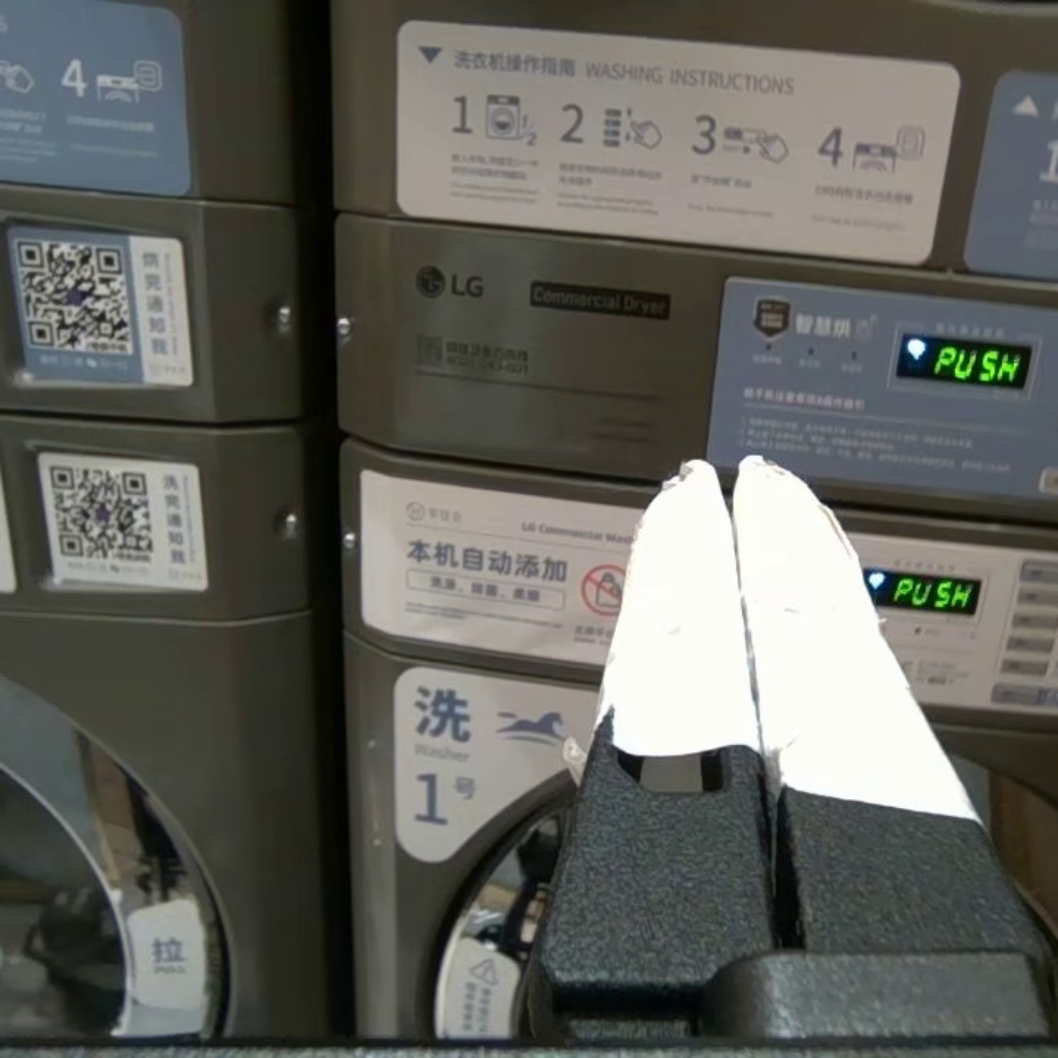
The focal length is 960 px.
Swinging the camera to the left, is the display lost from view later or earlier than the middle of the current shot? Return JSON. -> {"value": "earlier"}
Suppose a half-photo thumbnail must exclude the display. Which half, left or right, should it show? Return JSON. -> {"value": "left"}
